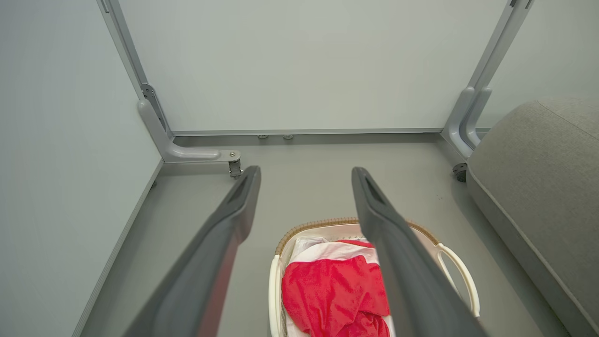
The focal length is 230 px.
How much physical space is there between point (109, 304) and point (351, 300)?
1.552 feet

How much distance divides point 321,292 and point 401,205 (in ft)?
1.22

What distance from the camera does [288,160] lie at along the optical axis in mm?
764

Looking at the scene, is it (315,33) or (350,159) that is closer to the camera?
(315,33)

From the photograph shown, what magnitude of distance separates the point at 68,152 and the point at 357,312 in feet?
1.66

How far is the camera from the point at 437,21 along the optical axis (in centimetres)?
57.4

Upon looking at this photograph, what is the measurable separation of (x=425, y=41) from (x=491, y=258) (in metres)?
0.57

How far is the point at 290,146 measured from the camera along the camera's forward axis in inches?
32.20

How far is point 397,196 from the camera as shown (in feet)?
2.19

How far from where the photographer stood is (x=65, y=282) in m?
0.32

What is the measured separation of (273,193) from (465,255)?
0.50 m

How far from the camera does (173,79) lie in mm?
610

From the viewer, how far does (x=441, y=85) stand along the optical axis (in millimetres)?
698

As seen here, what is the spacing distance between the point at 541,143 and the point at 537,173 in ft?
0.19

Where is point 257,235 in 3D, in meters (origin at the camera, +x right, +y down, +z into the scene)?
(-0.103, 0.182, 0.557)

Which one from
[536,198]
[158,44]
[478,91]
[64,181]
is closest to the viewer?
[64,181]

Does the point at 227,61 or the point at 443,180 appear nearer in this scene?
the point at 227,61

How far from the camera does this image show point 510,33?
610 mm

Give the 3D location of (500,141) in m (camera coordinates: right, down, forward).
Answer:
(0.457, -0.045, 0.510)

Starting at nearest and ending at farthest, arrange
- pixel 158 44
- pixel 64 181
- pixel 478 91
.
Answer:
pixel 64 181
pixel 158 44
pixel 478 91

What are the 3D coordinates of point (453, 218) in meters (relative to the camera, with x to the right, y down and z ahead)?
(0.417, 0.159, 0.616)

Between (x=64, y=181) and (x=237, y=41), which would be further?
(x=237, y=41)

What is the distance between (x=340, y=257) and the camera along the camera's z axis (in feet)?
1.42
